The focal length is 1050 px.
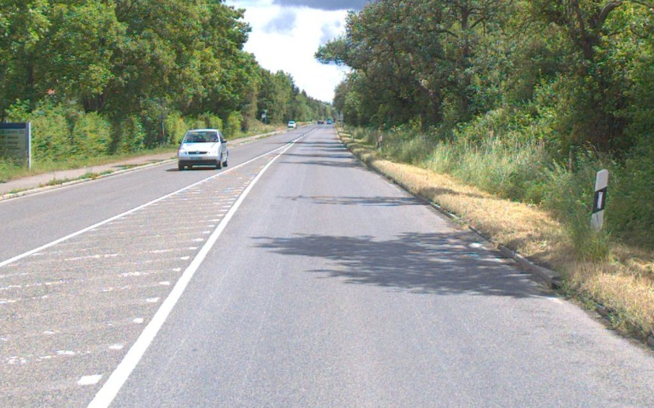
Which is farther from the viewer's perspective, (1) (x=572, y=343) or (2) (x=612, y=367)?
(1) (x=572, y=343)

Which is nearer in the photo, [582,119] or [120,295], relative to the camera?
[120,295]

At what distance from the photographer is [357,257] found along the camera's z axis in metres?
12.7

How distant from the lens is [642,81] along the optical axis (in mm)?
20001

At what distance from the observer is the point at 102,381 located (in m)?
6.39

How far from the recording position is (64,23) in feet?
143

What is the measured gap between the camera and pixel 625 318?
839 centimetres

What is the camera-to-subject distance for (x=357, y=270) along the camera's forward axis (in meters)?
11.5

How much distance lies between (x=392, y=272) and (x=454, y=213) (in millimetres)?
7381

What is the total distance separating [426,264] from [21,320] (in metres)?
5.25

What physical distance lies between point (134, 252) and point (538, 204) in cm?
999

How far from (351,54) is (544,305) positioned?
2655 inches

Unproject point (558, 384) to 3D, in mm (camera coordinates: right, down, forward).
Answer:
(1418, 1046, 6484)

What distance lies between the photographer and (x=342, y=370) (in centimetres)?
682

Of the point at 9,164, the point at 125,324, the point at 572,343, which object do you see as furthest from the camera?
the point at 9,164

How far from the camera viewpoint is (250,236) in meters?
15.1

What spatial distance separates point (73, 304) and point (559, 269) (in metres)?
5.09

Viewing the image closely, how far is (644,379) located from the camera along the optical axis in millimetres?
6729

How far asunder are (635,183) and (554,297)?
216 inches

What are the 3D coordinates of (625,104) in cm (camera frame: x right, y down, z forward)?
(624, -198, 2178)

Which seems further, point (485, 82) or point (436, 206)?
point (485, 82)

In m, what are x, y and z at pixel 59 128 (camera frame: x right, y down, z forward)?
(-10.97, -2.96, 43.03)

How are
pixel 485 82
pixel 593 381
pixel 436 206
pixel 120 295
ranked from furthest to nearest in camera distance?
pixel 485 82 > pixel 436 206 > pixel 120 295 > pixel 593 381
